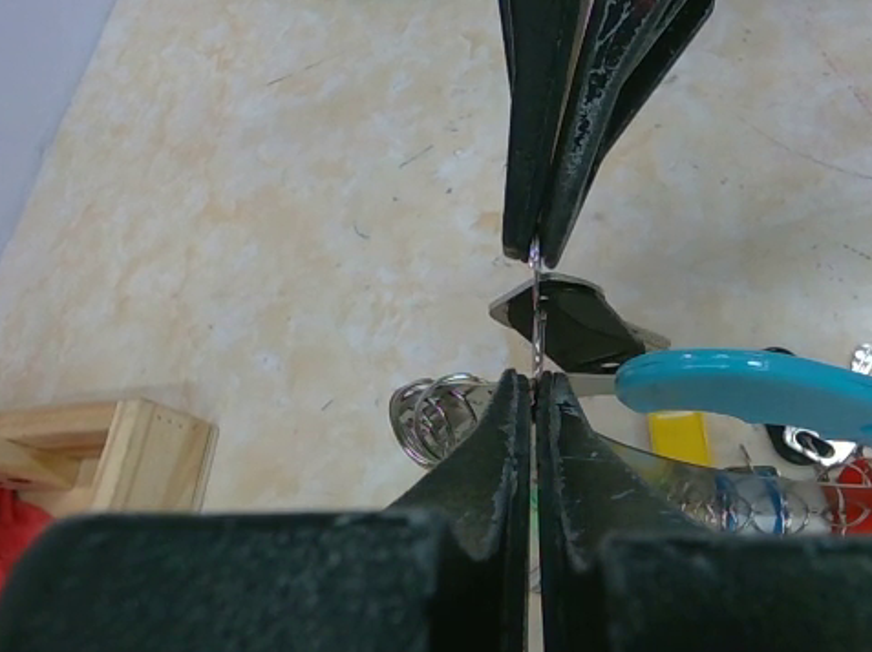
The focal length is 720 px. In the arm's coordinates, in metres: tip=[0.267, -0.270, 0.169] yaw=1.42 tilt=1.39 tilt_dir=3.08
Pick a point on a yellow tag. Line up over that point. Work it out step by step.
Yellow tag: at (677, 431)
Spot straight below the gripper: (719, 524)
Gap right in the image ≈ -0.011 m
Gap up in the image ≈ 0.036 m
Image right, in the arm's axes = (cos(yaw), sin(yaw)) = (cos(1.42), sin(1.42)) = (0.150, 0.989)
Image up, in the arm's axes = (-sin(yaw), cos(yaw)) = (-0.989, 0.150)
Move = gap right × image right + gap up × image up = -0.011 × (0.150, 0.989) + 0.036 × (-0.989, 0.150) = (-0.037, -0.005) m
New position = tip + move = (0.267, -0.270) + (-0.037, -0.005) = (0.230, -0.275) m
Length of the move = √((-0.037)² + (-0.005)²) = 0.037 m
Lined up to begin with (within 0.02 m)? 0.037 ≥ 0.02, so no
